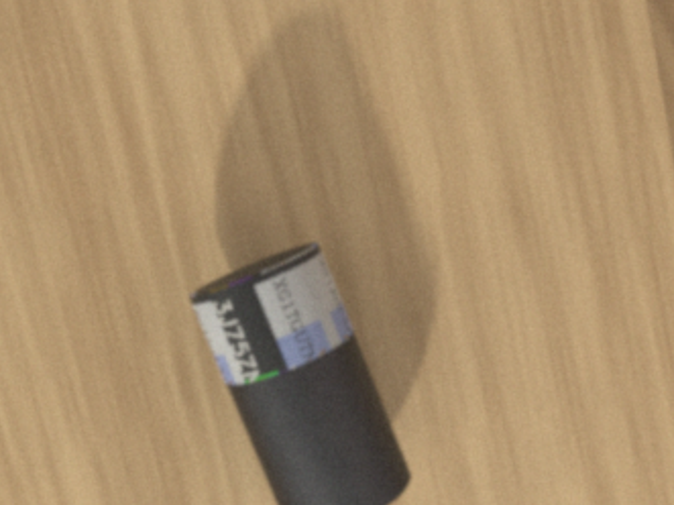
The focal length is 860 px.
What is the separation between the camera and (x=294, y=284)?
188 mm

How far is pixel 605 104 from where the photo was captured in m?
0.22

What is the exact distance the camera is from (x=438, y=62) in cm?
21.6

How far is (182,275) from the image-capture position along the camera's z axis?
0.711ft

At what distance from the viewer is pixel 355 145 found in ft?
0.71

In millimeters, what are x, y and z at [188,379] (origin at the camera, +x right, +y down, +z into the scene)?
(-39, 33, 219)

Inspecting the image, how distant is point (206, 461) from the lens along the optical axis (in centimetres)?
22.1

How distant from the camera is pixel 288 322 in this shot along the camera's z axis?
18.7 cm

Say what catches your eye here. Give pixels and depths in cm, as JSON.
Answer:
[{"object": "battery", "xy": [302, 389], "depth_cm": 18.8}]

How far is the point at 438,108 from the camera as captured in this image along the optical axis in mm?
217
